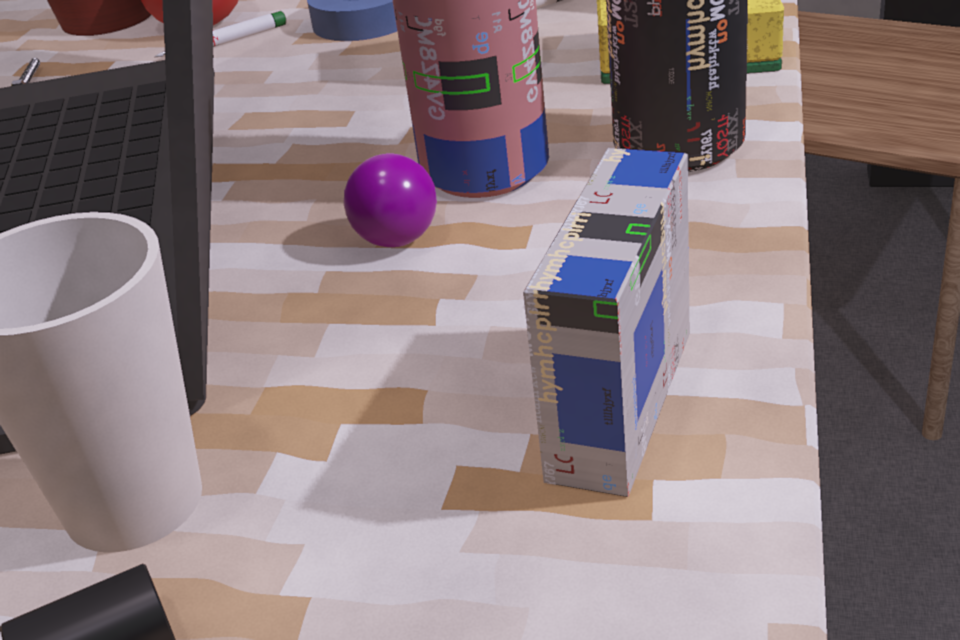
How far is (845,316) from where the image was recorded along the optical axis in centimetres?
200.4

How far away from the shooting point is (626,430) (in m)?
0.359

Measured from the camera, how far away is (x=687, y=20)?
49.3cm

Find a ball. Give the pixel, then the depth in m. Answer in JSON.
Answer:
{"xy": [390, 200], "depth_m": 0.488}

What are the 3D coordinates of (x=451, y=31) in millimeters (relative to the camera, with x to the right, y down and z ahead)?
(-12, -119, 491)

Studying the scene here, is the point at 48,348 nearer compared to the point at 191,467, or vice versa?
the point at 48,348

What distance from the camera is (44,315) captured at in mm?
379

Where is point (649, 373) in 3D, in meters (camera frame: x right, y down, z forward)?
(0.054, 0.017, 0.380)

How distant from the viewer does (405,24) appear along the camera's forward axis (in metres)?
0.503

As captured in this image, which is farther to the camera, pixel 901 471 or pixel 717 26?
pixel 901 471

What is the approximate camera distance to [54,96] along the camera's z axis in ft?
2.196

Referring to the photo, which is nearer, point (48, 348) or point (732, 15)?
point (48, 348)

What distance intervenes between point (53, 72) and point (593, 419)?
51.4cm

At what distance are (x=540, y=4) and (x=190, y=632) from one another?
489 mm

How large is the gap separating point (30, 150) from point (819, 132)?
119.2 cm

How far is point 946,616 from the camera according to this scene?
1473 mm

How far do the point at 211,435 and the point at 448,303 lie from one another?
0.357 feet

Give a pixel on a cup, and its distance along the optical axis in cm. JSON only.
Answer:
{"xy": [96, 379], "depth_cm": 33.5}

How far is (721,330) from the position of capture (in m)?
0.439
